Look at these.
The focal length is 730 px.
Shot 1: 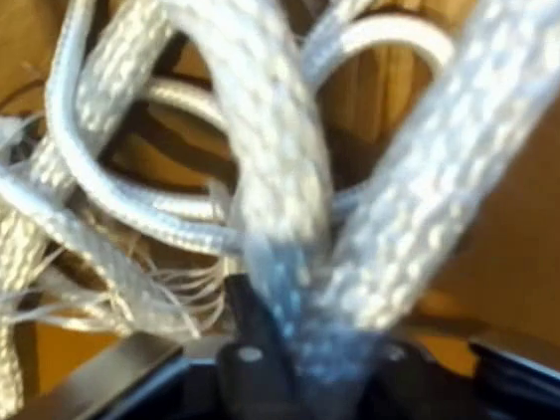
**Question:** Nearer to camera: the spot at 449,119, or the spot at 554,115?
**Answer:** The spot at 449,119

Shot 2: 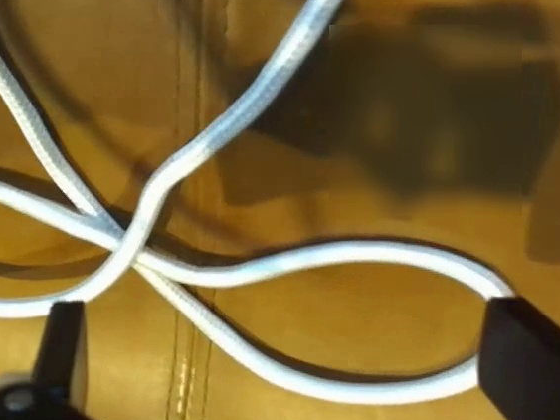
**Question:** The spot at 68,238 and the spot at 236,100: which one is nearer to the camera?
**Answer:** The spot at 236,100

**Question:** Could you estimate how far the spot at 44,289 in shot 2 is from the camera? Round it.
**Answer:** 23 centimeters

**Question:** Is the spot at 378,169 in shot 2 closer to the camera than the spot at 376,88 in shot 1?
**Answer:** Nope

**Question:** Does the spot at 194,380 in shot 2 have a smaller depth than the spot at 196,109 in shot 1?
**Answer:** Nope

